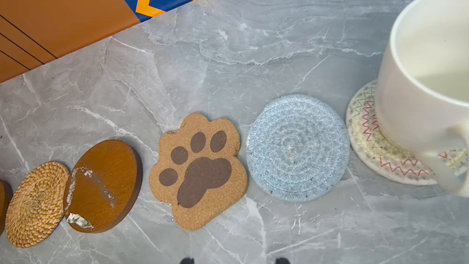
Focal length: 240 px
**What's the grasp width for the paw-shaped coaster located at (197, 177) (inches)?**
4.4in

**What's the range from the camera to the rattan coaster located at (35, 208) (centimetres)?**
32.3cm

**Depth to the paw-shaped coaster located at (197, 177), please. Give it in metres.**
0.266m

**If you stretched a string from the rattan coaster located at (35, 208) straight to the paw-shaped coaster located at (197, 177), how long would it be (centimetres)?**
23.9cm

